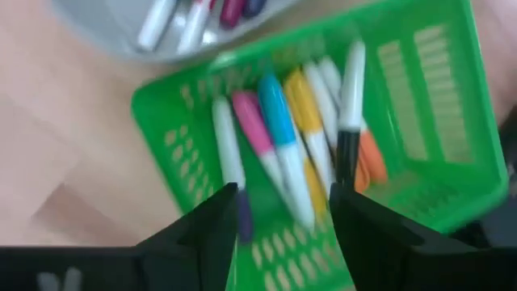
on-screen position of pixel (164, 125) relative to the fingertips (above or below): above
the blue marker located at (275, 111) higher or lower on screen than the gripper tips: higher
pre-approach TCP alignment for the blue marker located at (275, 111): left by 0.002 m, then up by 0.023 m
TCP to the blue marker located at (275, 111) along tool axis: 0.045 m
